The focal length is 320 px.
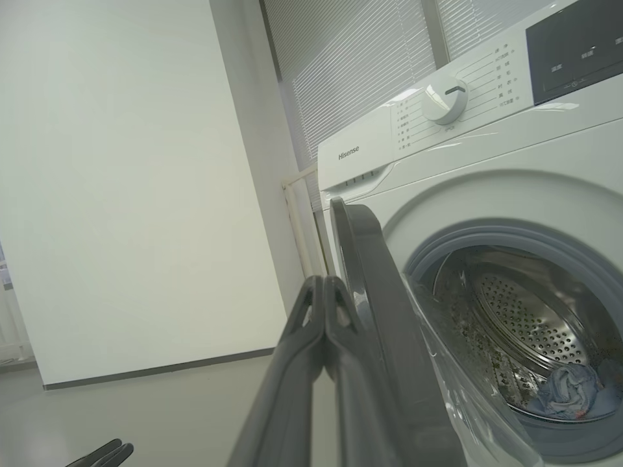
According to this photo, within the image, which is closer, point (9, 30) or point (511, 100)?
point (511, 100)

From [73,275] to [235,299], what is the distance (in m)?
1.138

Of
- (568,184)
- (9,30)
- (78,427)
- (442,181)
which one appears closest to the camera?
(568,184)

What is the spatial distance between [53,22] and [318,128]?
5.719 ft

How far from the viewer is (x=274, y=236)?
6.173ft

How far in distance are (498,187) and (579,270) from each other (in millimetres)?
118

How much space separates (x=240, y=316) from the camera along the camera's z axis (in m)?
1.895

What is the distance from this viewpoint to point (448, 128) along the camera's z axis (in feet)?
1.305

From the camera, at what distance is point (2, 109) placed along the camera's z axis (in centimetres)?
201.0

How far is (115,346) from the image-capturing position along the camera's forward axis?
2.061 metres

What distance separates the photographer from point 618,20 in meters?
0.258

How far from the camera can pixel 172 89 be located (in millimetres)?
1777

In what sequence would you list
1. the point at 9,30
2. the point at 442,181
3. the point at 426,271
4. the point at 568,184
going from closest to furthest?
the point at 568,184 < the point at 442,181 < the point at 426,271 < the point at 9,30

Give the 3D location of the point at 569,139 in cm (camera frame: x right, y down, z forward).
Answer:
(24.8, -9.1, 29.7)

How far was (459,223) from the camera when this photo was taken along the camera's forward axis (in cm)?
41.6

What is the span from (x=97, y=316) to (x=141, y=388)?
585 millimetres

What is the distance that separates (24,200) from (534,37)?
9.083 ft

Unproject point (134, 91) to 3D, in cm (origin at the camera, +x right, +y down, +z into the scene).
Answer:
(-102.6, -82.6, 181.7)

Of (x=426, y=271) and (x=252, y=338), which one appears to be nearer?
(x=426, y=271)

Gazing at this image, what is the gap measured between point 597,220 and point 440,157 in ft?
0.586

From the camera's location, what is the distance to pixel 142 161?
187.4cm

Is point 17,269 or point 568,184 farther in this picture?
point 17,269

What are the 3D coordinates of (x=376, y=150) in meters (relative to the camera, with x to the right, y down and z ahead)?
(0.102, -0.133, 0.504)
